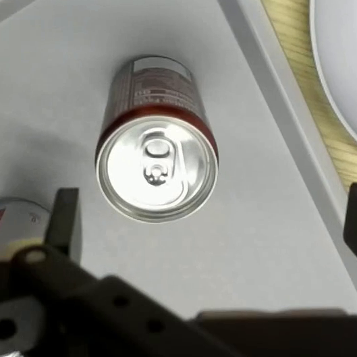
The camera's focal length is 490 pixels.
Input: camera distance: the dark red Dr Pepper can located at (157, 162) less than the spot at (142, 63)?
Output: yep
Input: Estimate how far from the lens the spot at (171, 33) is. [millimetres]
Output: around 295 millimetres
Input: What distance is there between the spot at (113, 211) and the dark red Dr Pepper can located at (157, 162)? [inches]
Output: around 5.5 inches
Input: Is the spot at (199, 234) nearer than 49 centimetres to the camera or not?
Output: yep
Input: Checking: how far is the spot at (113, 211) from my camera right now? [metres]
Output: around 0.349 metres
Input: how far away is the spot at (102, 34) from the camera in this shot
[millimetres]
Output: around 292 millimetres
